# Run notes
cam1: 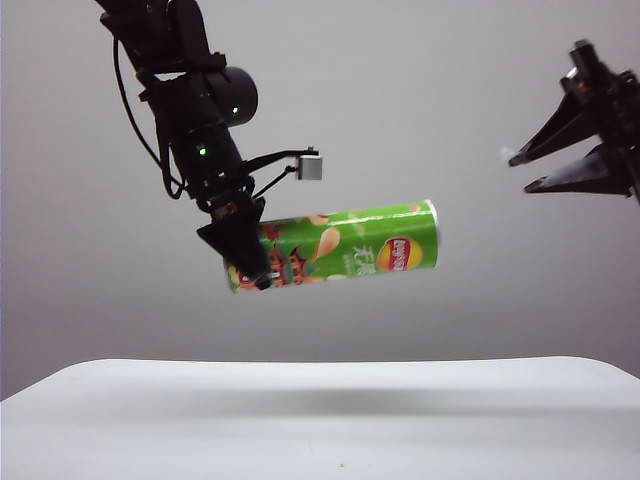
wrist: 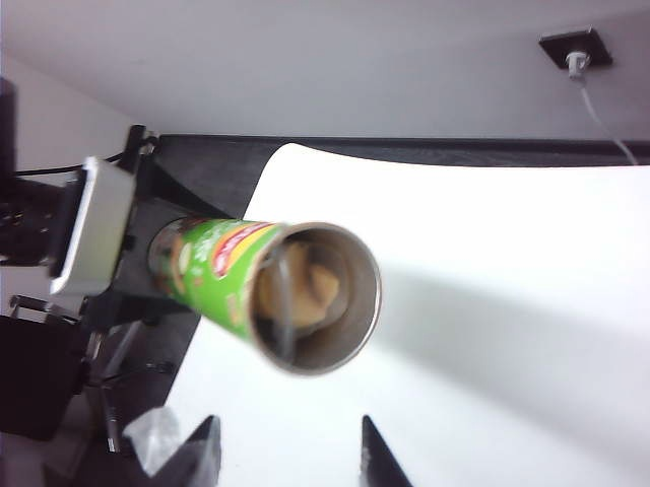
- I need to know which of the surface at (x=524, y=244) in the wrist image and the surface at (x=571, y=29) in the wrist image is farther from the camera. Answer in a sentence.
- The surface at (x=571, y=29) in the wrist image, it's more distant.
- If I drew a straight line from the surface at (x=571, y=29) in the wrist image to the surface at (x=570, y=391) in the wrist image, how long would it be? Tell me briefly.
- Best guess: 60.9 cm.
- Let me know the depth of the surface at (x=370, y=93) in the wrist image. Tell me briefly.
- Depth: 120.3 cm.
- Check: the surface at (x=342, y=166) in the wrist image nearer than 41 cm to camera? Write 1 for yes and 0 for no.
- 0
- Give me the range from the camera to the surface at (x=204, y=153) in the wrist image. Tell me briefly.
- 252.3 cm.
